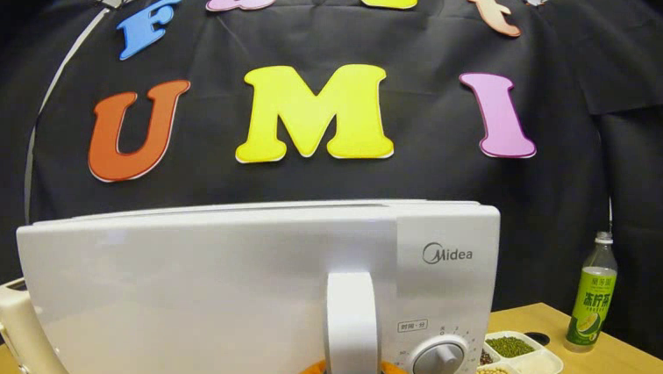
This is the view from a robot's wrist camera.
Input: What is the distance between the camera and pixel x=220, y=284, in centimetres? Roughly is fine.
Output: 13 cm
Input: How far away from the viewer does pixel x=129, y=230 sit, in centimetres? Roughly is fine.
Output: 13 cm
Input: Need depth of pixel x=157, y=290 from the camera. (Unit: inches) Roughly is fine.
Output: 5 in
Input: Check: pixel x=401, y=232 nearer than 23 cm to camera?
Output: yes
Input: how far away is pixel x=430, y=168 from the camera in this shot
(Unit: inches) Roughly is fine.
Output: 23 in
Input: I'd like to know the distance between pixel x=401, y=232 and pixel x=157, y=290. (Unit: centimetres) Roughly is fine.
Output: 14 cm
